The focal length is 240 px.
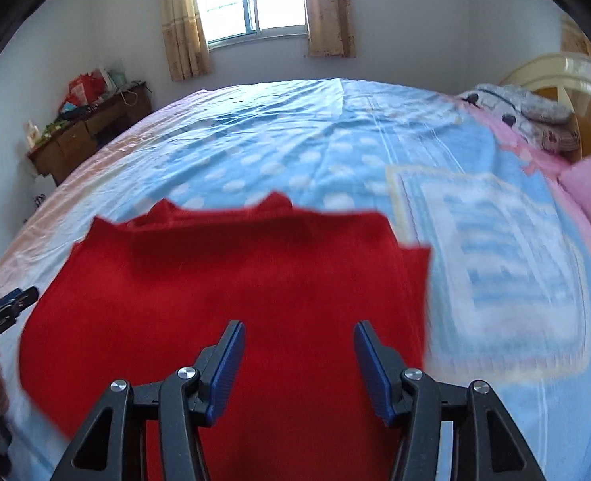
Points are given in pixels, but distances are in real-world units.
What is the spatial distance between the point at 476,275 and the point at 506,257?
0.06m

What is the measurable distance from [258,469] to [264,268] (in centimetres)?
13.8

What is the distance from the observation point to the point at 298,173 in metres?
0.29

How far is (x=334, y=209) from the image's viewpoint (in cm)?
23.9

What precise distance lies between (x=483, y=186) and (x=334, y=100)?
0.47 m

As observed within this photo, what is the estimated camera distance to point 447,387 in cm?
6.4

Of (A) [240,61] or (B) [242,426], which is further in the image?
(A) [240,61]

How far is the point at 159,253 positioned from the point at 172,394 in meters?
0.18

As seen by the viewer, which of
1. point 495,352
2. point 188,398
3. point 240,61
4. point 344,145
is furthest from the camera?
point 240,61

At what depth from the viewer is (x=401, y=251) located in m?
0.17

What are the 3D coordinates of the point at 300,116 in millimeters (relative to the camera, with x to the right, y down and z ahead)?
(11, -270, 482)

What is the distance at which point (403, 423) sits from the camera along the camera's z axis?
5.5 cm

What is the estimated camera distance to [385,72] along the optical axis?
1.37 meters

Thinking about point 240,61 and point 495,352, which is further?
point 240,61

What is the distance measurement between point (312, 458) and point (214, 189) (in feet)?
0.97

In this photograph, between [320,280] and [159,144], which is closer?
[320,280]

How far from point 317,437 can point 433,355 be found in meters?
0.10

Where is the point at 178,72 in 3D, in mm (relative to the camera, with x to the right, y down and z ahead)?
(-943, -1399, 1473)

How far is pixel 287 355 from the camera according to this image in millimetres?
132

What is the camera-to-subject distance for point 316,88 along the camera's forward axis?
0.76 meters

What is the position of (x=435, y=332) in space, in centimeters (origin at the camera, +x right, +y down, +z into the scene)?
(10.3, 6.5, 14.8)

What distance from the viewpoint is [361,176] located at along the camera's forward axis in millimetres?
282

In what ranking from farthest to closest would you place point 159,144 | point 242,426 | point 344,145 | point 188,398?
point 159,144 → point 344,145 → point 242,426 → point 188,398
